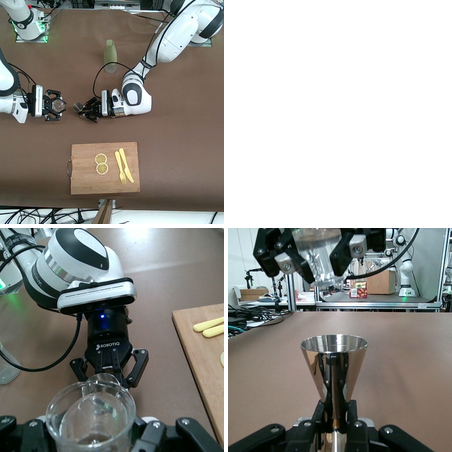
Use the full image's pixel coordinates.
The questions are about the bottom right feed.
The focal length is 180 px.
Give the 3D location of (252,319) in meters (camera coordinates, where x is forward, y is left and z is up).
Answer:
(0.969, 0.459, 0.106)

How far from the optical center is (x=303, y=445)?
90 millimetres

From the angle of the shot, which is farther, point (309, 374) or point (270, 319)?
point (270, 319)

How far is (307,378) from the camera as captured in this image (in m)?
0.372

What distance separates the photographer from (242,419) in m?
0.265

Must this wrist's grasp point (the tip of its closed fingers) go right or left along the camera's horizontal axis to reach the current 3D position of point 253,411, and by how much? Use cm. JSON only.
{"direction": "left", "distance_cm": 12.9}

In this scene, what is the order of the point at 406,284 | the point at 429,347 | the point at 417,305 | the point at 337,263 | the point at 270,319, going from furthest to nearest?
the point at 406,284 > the point at 417,305 > the point at 270,319 > the point at 429,347 > the point at 337,263

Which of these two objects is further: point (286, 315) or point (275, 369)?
point (286, 315)

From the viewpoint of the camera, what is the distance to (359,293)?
2.264m

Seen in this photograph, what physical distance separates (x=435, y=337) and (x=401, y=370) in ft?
1.037

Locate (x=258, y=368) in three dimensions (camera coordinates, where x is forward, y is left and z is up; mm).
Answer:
(423, 186, -66)

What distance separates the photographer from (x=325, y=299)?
79.60 inches

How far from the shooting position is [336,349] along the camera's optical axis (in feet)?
0.464

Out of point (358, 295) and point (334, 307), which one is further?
point (358, 295)

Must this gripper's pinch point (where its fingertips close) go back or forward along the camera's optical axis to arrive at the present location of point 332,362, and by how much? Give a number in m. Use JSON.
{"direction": "back", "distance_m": 0.058}

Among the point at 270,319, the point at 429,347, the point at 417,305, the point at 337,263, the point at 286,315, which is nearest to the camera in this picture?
the point at 337,263

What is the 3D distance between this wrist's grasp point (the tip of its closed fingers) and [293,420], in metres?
0.125

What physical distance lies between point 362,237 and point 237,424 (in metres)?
0.294

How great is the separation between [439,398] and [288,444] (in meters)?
0.282

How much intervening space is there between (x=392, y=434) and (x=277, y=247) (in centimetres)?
23.3

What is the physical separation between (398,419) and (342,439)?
15.1 centimetres

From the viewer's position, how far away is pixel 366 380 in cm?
35.6

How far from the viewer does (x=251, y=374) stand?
394 mm

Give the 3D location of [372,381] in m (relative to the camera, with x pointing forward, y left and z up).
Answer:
(0.351, -0.064, -0.082)

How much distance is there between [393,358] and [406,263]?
6.805 feet

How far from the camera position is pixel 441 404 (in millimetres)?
278

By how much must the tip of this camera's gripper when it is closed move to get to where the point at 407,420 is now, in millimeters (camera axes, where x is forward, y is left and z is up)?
(85, -98, -49)
